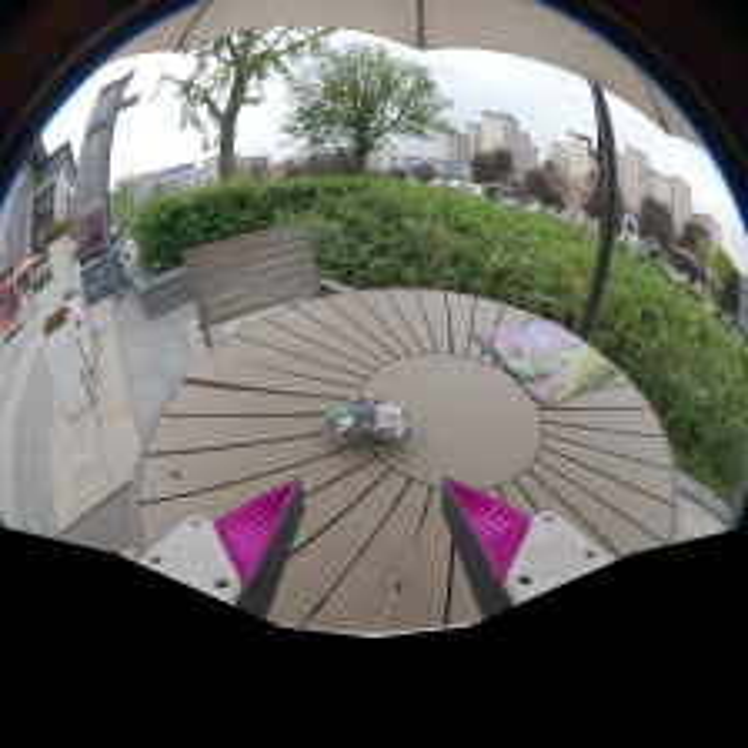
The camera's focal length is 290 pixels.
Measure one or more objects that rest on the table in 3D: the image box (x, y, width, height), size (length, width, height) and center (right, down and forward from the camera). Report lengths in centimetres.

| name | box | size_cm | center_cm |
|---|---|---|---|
| computer mouse | [324, 397, 90, 50] | [9.7, 4.4, 3.2] | [-0.5, 5.8, 32.1] |

